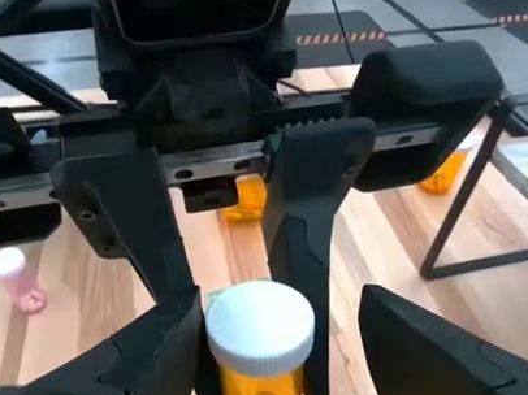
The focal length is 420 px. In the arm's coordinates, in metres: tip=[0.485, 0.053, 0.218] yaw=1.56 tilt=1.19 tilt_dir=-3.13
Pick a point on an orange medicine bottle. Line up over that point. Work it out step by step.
Orange medicine bottle: pixel (260, 315)
Spot straight below the gripper: (282, 304)
Error right in the picture ≈ -0.006 m
Error up in the picture ≈ -0.008 m
Picture right, in the arm's axes = (cos(yaw), sin(yaw)) = (cos(1.56), sin(1.56)) = (0.011, 1.000)
Picture up, in the arm's axes = (-sin(yaw), cos(yaw)) = (-1.000, 0.011)
Move = error right · picture right + error up · picture up = -0.006 · (0.011, 1.000) + (-0.008) · (-1.000, 0.011) = (0.008, -0.006) m
Target = tip + move = (0.485, 0.053) + (0.008, -0.006) = (0.493, 0.047) m
Distance to move = √(0.008² + (-0.006)²) = 0.010 m
Lined up to begin with (within 0.02 m)? 0.010 < 0.02, so yes
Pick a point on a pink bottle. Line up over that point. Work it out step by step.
Pink bottle: pixel (9, 270)
Spot straight below the gripper: (282, 304)
Error right in the picture ≈ -0.197 m
Error up in the picture ≈ 0.149 m
Picture right, in the arm's axes = (cos(yaw), sin(yaw)) = (cos(1.56), sin(1.56)) = (0.011, 1.000)
Picture up, in the arm's axes = (-sin(yaw), cos(yaw)) = (-1.000, 0.011)
Move = error right · picture right + error up · picture up = -0.197 · (0.011, 1.000) + 0.149 · (-1.000, 0.011) = (-0.151, -0.195) m
Target = tip + move = (0.485, 0.053) + (-0.151, -0.195) = (0.334, -0.142) m
Distance to move = √((-0.151)² + (-0.195)²) = 0.247 m
Lined up to begin with (within 0.02 m)? 0.247 ≥ 0.02, so no
